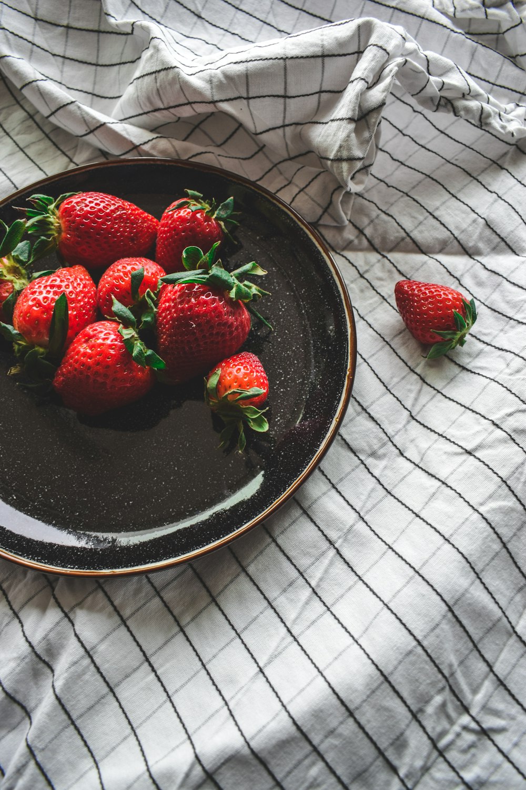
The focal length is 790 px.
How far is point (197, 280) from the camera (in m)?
0.265
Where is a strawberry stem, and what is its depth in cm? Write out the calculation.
Pixel: (219, 277)
Opposite edges: (183, 263), (268, 295)
Apparent size = √((268 − 183)² + (295 − 263)²) = 91 px
Actual size ≈ 3.1 cm
Distance from the camera = focal length × actual size / apparent size = 790 × 3.1 / 91 = 26.9 cm
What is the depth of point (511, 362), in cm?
30.3
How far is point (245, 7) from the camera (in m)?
0.352
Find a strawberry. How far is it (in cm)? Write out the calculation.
Pixel: (203, 314)
Opposite edges: (172, 383), (216, 243)
Apparent size = √((216 − 172)² + (383 − 243)²) = 147 px
Actual size ≈ 5.0 cm
Distance from the camera = focal length × actual size / apparent size = 790 × 5.0 / 147 = 26.9 cm
